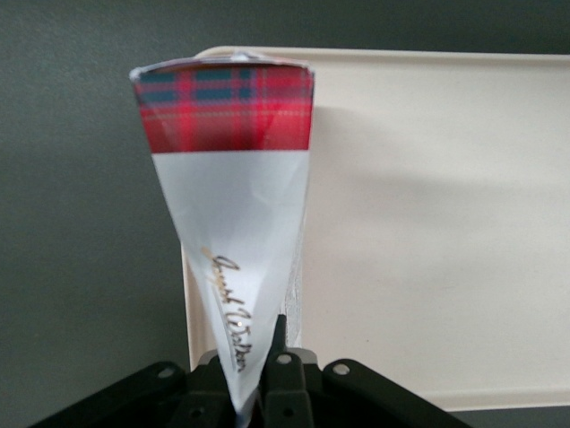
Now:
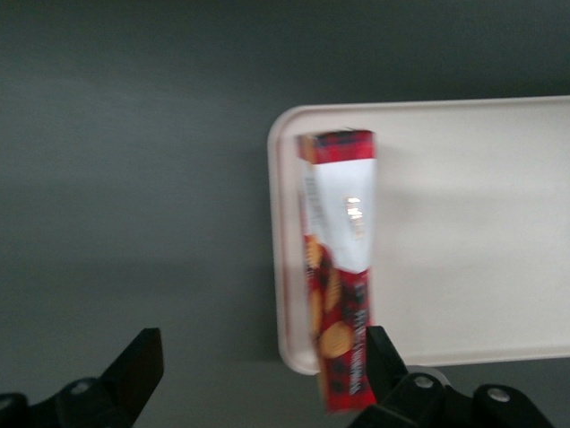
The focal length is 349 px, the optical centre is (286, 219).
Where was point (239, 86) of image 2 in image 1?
[130, 12]
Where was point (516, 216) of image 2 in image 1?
[517, 222]
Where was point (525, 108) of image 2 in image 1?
[541, 71]
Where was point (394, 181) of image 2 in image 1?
[355, 166]
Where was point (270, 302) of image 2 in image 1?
[180, 325]
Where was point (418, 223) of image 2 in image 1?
[386, 226]
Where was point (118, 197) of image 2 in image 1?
out of view
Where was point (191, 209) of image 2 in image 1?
[64, 192]
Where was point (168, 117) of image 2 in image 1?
[20, 53]
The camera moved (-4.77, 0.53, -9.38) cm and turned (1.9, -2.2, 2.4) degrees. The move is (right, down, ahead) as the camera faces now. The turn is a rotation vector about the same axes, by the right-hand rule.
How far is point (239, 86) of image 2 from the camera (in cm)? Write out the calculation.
In image 1: (130, 12)
Lens distortion: small
Corrected for the turn = (130, 12) rotated by (-1.9, 2.2, -2.4) degrees = (141, 37)
Shift in x = 141 − 239 = -98 px
Pixels from centre = 141 − 286 = -145 px
Depth = (focal length × move right − pixels from centre × move ahead) ÷ shift = (349 × (-4.77) − (-145) × (-9.38)) ÷ (-98) = (-1664.73 − 1360.1) ÷ (-98) = -3024.83 ÷ (-98) = 30.9 cm
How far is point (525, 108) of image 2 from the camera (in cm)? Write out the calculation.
In image 1: (541, 71)
Lens distortion: small
Corrected for the turn = (541, 71) rotated by (-1.9, 2.2, -2.4) degrees = (552, 70)
Shift in y = 70 − 108 = -38 px
Pixels from centre = 70 − 219 = -149 px
Depth = (focal length × move down − pixels from centre × move ahead) ÷ shift = (349 × 0.53 − (-149) × (-9.38)) ÷ (-38) = (184.97 − 1397.62) ÷ (-38) = -1212.65 ÷ (-38) = 31.9 cm
